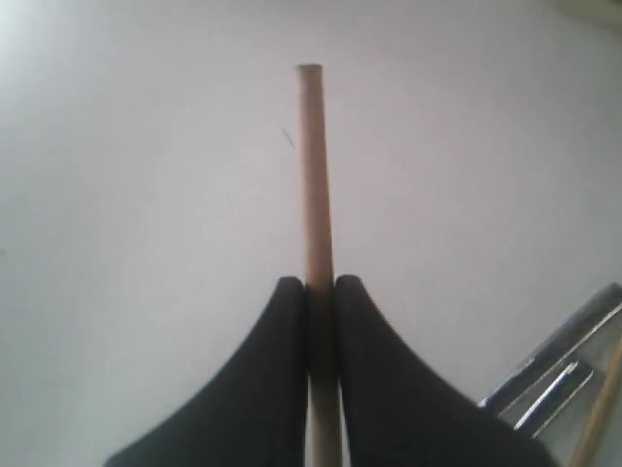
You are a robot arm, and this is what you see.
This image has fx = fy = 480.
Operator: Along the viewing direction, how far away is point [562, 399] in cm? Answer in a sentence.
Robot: I'd estimate 21.5 cm.
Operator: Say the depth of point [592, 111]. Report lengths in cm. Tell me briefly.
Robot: Estimated at 23.5 cm.
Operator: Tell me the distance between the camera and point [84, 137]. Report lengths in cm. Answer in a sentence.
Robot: The camera is 30.6 cm from point [84, 137].
